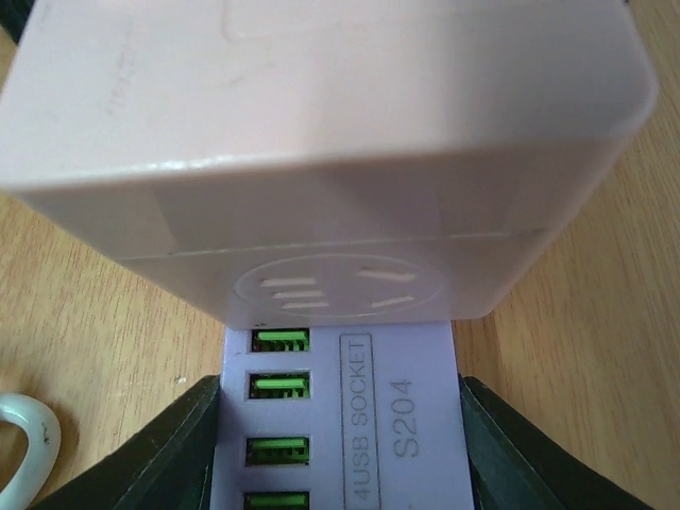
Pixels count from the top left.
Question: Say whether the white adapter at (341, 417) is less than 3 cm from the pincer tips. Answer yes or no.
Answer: Yes.

